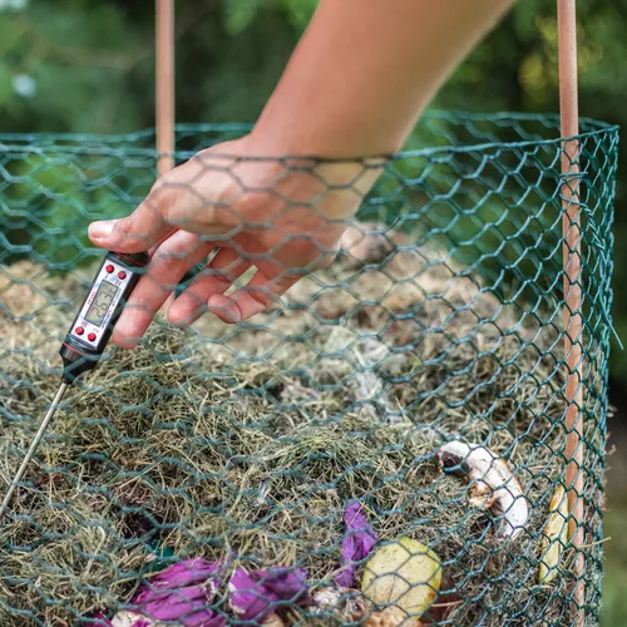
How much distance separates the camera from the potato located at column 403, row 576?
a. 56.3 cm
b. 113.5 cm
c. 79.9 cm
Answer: c. 79.9 cm
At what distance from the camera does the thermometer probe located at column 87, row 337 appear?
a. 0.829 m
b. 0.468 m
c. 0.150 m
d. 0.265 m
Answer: a. 0.829 m
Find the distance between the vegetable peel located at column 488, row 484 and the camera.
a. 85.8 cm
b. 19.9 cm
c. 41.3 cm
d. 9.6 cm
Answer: a. 85.8 cm
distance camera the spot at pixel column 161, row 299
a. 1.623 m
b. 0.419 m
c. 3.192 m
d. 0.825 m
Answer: d. 0.825 m
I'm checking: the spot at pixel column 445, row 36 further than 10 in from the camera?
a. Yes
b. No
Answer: a. Yes
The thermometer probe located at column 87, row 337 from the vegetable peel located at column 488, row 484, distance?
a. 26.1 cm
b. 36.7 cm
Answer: a. 26.1 cm
